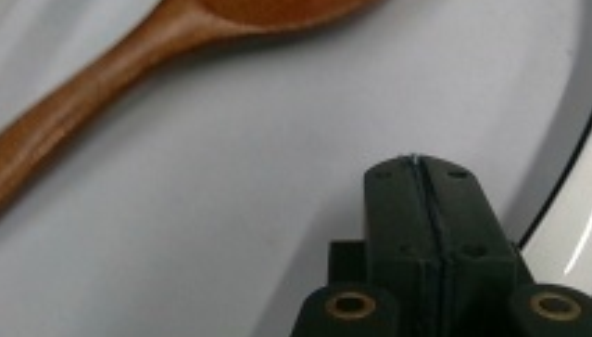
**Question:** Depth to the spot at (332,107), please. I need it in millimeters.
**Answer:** 123

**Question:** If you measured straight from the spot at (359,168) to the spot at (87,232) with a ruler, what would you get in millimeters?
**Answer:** 53

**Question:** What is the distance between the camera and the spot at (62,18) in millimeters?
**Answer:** 138

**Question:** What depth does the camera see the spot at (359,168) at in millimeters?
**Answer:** 117

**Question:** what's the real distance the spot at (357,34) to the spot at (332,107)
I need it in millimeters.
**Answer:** 18

